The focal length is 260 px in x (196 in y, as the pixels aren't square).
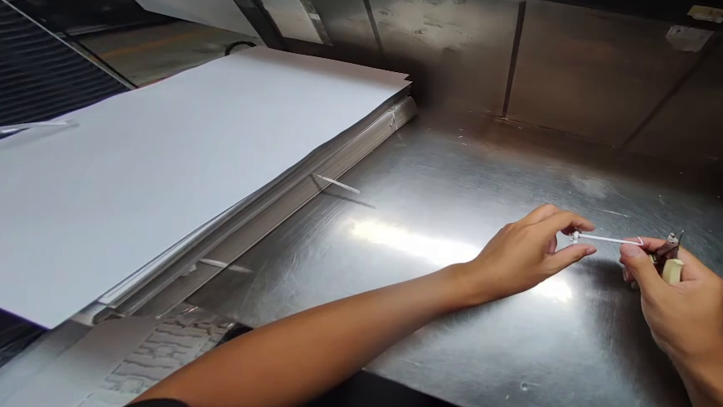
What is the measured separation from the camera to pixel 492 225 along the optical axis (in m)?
0.35

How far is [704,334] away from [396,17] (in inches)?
25.50

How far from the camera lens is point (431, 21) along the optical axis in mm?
368

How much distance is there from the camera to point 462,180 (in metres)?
0.41

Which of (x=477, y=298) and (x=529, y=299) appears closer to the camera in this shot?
(x=477, y=298)

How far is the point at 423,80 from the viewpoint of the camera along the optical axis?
1.622ft

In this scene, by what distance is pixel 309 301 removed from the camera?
1.266 ft

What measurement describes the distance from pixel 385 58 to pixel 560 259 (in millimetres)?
550

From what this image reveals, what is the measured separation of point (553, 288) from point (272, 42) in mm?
820

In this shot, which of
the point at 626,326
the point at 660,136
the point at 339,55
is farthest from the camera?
the point at 339,55

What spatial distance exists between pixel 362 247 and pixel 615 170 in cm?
44.1

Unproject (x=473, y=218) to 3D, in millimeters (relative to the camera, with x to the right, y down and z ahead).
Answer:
(147, 35, 366)

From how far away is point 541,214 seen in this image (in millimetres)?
247

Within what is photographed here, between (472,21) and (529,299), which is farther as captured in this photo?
(472,21)

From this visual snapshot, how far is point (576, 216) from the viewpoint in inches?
8.66

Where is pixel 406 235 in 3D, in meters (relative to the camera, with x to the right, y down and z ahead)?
(0.057, 0.060, 0.387)

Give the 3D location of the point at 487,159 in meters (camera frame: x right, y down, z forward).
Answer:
(0.200, -0.095, 0.422)

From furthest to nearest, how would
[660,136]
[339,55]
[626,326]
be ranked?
1. [339,55]
2. [660,136]
3. [626,326]

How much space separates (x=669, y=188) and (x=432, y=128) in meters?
0.47

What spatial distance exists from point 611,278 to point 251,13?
0.88 metres

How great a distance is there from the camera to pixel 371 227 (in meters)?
0.41

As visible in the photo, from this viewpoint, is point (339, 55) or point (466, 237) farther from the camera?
point (339, 55)

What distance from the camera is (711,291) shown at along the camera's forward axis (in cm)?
14.0
